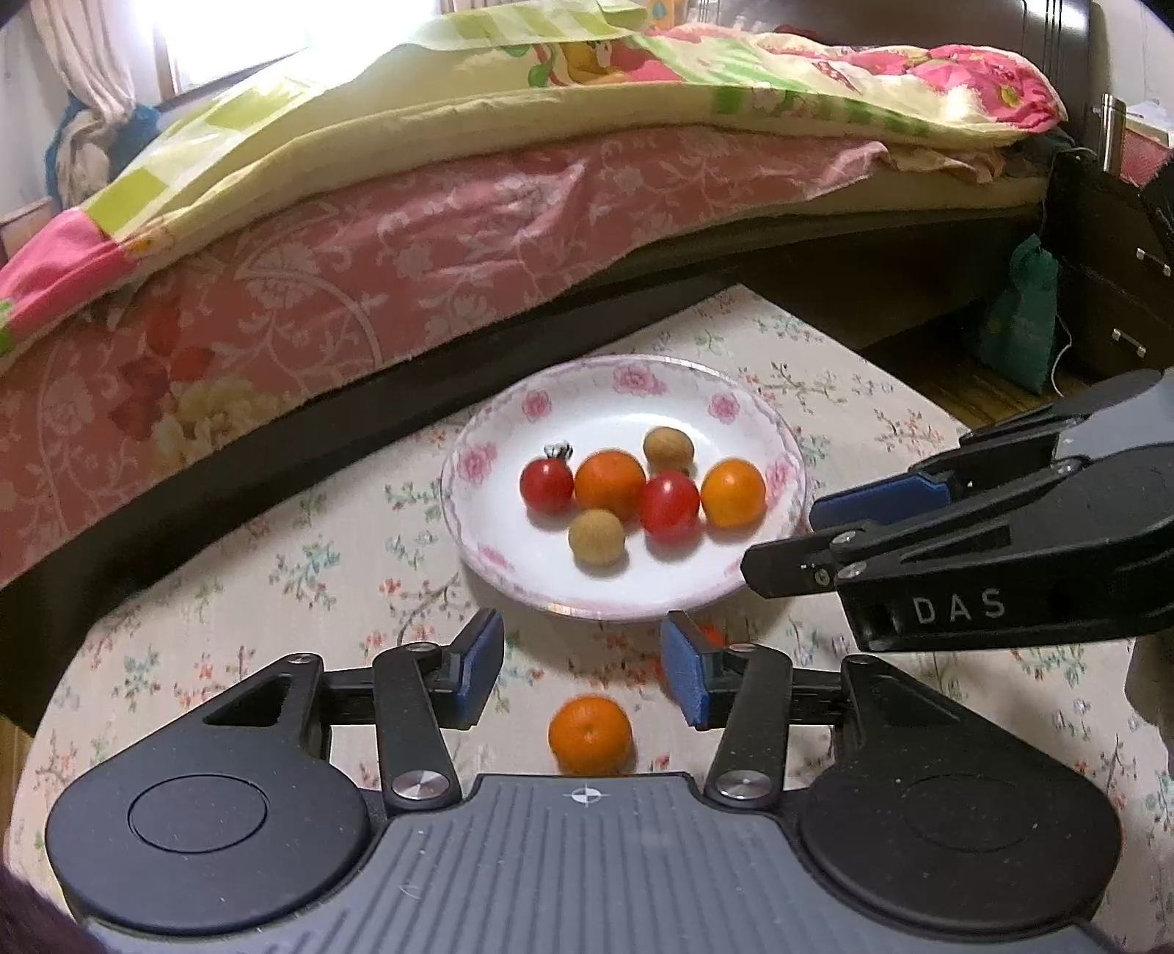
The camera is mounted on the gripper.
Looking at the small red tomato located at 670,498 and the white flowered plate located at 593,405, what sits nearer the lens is the small red tomato.
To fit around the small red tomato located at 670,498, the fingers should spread 2.8 centimeters.
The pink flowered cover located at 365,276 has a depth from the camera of 29.0 centimeters.
